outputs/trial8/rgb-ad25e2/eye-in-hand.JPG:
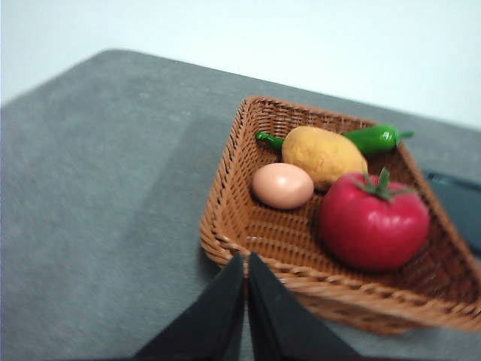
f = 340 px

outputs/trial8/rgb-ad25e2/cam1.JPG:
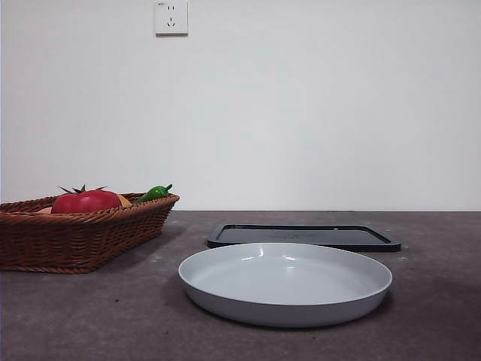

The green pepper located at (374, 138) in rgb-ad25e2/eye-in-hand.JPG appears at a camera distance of 38.4 centimeters.
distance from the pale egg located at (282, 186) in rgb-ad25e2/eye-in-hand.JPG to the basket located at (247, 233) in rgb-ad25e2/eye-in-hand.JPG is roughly 5.3 centimeters
